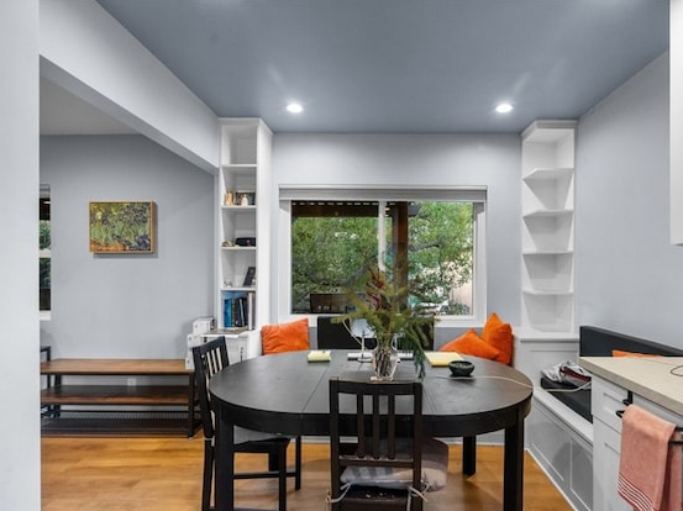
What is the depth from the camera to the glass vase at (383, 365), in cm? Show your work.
Edge pixels: (385, 346), (385, 380)
Physical size parallel to the image plane ≈ 15.6 cm
Apparent size = 380 - 346 = 34 px
Focal length ≈ 430 px
Distance from the camera = focal length · physical size / apparent size = 430 · 15.6 / 34 = 197.3 cm
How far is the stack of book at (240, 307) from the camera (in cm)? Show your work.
Edge pixels: (238, 291), (238, 328)
Physical size parallel to the image plane ≈ 31.3 cm
Apparent size = 328 - 291 = 37 px
Distance from the camera = focal length · physical size / apparent size = 430 · 31.3 / 37 = 363.8 cm
